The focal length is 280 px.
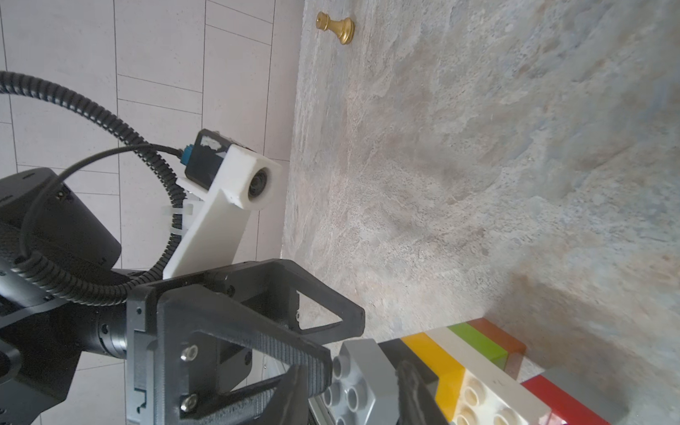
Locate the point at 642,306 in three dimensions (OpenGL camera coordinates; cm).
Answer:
(14.3, -4.1, -12.6)

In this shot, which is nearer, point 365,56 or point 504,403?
point 504,403

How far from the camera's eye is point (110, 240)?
0.199 metres

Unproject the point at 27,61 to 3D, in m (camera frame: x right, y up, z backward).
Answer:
(-0.502, 0.228, -0.472)

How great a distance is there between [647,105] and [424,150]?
0.475 feet

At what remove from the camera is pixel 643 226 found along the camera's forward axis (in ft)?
0.415

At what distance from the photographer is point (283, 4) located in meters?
0.602

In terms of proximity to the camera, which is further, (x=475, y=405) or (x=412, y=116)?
(x=412, y=116)

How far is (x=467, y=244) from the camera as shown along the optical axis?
0.696 ft

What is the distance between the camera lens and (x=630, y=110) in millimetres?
132

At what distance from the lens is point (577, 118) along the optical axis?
151 mm

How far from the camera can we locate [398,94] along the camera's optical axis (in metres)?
0.290

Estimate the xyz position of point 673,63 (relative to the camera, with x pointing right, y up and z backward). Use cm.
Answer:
(14.9, 6.2, -12.0)

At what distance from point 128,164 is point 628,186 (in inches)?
27.33

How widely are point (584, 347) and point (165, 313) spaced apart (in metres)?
0.217

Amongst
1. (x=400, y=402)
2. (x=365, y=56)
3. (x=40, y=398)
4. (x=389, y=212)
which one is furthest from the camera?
(x=365, y=56)

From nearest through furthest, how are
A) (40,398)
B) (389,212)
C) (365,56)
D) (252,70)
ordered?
(40,398) < (389,212) < (365,56) < (252,70)

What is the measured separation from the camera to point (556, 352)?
0.156 meters

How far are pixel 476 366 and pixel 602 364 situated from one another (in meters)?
0.065

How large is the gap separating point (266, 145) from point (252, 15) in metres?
0.245

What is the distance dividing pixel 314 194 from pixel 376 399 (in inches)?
15.64

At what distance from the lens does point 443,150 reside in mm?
235

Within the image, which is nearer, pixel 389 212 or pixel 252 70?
pixel 389 212
